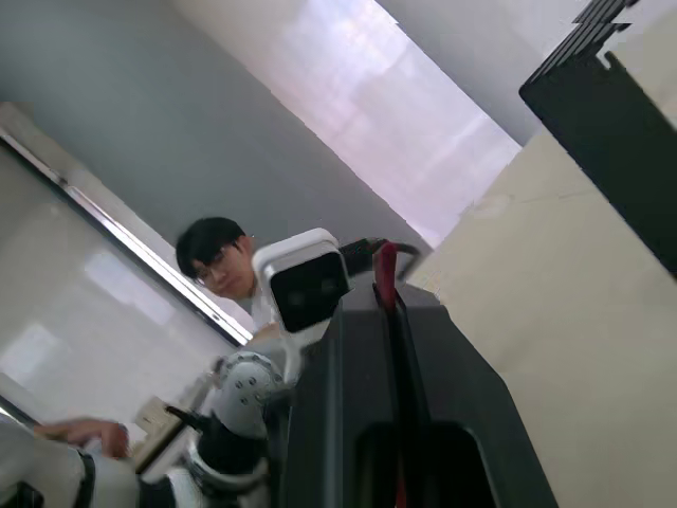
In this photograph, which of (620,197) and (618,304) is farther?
(618,304)

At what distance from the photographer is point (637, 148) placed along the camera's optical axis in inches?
7.52

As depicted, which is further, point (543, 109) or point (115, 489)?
point (115, 489)

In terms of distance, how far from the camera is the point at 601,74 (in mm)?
180

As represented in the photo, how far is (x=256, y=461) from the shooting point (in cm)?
31.4

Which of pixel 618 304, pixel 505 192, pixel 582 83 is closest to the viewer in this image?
pixel 582 83

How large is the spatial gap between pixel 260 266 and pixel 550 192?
17.44 inches

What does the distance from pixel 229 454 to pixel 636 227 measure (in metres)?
0.300

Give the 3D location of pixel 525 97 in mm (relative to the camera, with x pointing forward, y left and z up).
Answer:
(185, -82, 69)

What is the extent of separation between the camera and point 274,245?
0.225 m

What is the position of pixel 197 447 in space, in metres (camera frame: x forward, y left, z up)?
(0.320, 0.111, -0.151)

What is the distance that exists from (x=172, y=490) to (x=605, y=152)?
1.144ft

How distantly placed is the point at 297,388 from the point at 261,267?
0.152 m

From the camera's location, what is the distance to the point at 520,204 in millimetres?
572

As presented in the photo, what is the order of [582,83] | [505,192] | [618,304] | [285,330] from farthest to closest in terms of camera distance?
1. [505,192]
2. [618,304]
3. [285,330]
4. [582,83]

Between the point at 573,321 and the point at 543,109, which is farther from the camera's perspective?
the point at 573,321

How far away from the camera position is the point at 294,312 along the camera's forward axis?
0.222 metres

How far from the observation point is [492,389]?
65mm

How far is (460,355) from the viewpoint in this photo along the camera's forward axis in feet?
0.225

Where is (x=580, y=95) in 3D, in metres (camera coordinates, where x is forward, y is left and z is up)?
(0.183, -0.106, 0.070)

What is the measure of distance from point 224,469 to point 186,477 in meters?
0.031

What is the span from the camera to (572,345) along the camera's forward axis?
0.996ft

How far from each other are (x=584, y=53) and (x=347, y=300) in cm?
16.6
